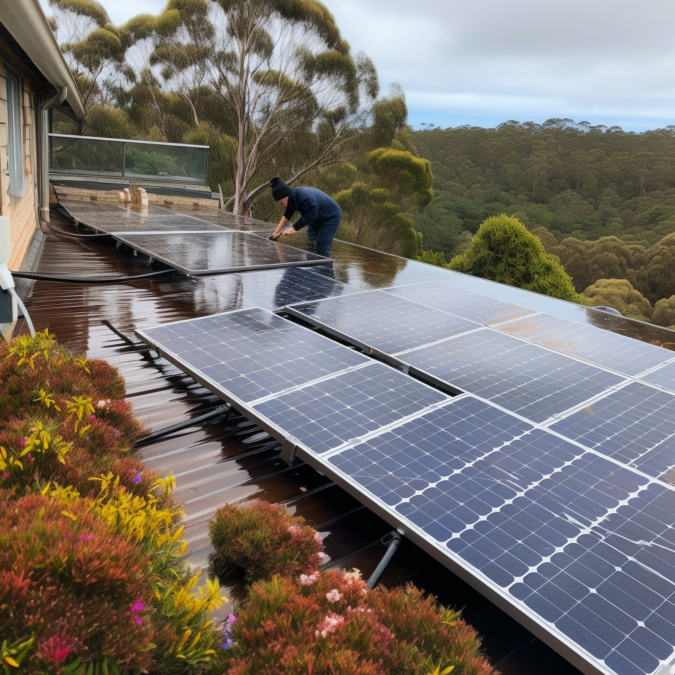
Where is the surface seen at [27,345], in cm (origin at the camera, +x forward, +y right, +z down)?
(350, -198, 5)

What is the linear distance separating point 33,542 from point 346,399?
2.27 m

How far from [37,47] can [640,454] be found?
789 cm

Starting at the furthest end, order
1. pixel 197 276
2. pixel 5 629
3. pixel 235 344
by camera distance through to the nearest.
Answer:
pixel 197 276 → pixel 235 344 → pixel 5 629

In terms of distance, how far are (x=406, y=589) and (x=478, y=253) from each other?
52.6 feet

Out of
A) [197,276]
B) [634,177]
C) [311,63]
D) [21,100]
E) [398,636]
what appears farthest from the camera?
[634,177]

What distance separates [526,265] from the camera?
1644cm

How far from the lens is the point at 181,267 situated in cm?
679

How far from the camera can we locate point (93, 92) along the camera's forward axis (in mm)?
39098

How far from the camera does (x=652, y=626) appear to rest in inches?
76.6

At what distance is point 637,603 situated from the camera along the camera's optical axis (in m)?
2.04

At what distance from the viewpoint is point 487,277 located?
660 inches

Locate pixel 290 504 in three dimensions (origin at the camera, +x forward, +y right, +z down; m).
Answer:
(3.10, -0.27, 0.94)

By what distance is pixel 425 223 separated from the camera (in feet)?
161

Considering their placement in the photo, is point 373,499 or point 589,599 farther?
point 373,499

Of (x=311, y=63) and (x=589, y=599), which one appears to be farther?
(x=311, y=63)

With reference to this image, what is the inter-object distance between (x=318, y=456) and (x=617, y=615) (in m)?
1.52

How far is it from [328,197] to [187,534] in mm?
7948

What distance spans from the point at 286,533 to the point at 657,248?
162ft

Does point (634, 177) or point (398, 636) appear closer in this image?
point (398, 636)

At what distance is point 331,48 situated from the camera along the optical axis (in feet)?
106

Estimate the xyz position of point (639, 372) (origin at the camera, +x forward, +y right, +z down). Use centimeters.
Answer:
(461, 255, 30)

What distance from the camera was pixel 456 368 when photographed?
167 inches
